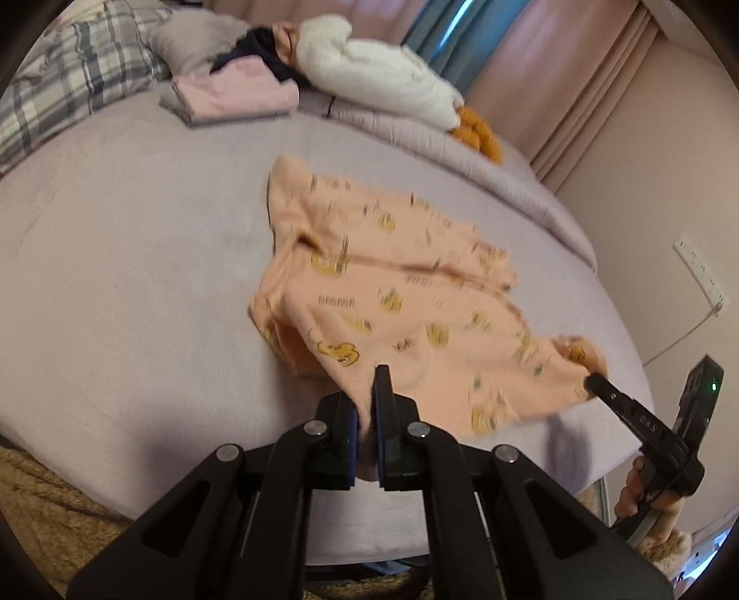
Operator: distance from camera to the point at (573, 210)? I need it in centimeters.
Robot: I'd estimate 135.1cm.
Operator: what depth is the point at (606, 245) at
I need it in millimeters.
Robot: Roughly 1131mm from the viewpoint.
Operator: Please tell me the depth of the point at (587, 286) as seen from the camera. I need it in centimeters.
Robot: That's 66.5cm.
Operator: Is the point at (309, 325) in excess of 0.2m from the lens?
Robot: no
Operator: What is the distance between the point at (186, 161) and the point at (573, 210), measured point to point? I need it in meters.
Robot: About 1.875m.
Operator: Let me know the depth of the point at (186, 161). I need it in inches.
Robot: Roughly 10.9in.
